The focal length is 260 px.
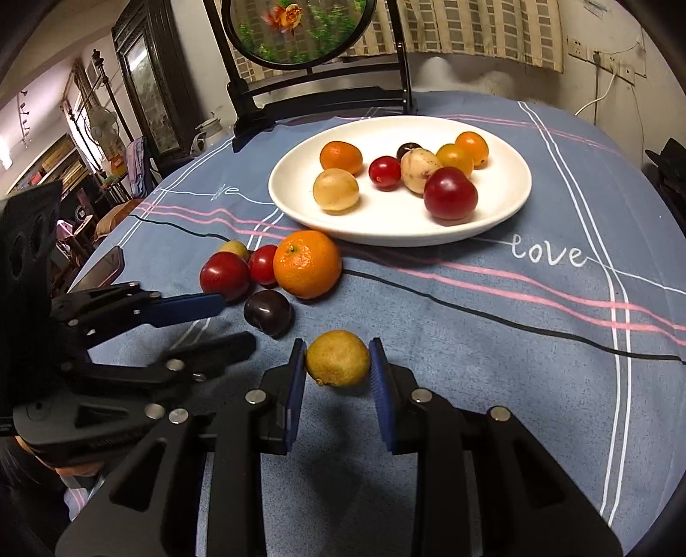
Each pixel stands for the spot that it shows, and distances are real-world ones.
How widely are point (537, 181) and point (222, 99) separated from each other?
160.0 centimetres

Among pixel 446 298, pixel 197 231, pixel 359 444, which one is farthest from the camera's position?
pixel 197 231

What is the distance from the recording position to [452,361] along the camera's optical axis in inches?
5.05

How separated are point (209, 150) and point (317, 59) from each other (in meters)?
0.31

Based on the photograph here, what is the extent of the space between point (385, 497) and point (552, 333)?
0.424ft

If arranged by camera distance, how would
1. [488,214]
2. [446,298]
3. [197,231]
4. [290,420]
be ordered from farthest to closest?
[197,231]
[488,214]
[446,298]
[290,420]

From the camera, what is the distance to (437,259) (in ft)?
0.58

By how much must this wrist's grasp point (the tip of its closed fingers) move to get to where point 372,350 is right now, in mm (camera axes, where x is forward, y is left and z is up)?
(-17, -13, 6)

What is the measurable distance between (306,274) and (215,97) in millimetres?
1620

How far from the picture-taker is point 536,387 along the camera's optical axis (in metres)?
0.10

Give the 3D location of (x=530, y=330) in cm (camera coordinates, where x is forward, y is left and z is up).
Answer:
(12.4, -11.3, -3.0)

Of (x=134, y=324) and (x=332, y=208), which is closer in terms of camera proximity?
(x=134, y=324)

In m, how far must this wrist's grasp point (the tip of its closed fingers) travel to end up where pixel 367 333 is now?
0.03

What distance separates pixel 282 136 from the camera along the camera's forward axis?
0.42 meters

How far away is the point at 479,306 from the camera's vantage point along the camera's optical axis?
0.14 m

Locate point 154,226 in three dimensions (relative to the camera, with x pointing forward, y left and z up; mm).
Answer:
(328, 287, 83)

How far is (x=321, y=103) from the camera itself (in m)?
0.41

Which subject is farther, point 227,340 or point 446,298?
point 446,298

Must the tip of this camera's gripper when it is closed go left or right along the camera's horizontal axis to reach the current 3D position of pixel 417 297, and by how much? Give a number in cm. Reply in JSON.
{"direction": "right", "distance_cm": 4.6}

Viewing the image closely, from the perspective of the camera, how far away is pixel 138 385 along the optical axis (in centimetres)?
7.8

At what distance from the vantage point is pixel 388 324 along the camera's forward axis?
15.4cm

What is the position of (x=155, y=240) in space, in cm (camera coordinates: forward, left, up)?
(29.9, 25.7, 5.5)

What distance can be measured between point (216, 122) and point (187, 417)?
1.13 meters

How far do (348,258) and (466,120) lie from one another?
1.068 feet

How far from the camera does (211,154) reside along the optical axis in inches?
18.23

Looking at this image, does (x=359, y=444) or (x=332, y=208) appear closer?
(x=359, y=444)

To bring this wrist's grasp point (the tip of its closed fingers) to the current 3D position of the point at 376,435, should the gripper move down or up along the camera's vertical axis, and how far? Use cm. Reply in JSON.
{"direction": "down", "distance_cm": 4.2}
